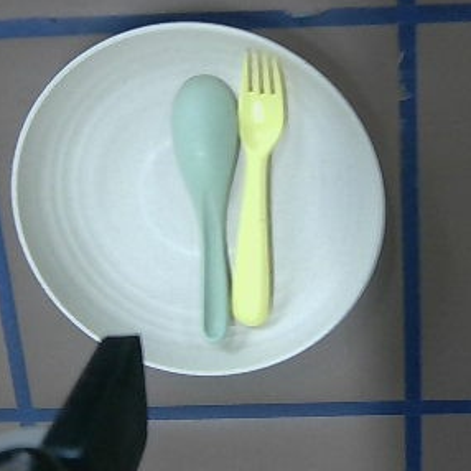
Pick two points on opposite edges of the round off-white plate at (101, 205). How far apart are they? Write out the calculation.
Actual span ≈ 20.2 cm
Edge pixels: (30, 113), (368, 282)
Span in the image = sqrt((368 - 30)^2 + (282 - 113)^2) = 378 px
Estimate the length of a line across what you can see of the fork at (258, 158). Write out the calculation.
Actual span ≈ 15.4 cm
Edge pixels: (254, 325), (262, 53)
Span in the image = sqrt((262 - 254)^2 + (325 - 53)^2) = 272 px
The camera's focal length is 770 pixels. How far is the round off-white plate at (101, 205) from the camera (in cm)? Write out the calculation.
Distance = focal length * actual span / span in the image = 770 * 20.2 / 378 = 41.1 cm
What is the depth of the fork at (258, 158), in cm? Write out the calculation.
Distance = focal length * actual span / span in the image = 770 * 15.4 / 272 = 43.6 cm
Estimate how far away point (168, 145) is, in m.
0.430
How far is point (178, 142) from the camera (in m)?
0.414
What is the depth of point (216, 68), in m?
0.414
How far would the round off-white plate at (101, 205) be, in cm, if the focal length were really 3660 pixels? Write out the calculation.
Distance = focal length * actual span / span in the image = 3660 * 20.2 / 378 = 195.6 cm
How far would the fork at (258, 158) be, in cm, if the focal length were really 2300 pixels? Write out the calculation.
Distance = focal length * actual span / span in the image = 2300 * 15.4 / 272 = 130.2 cm
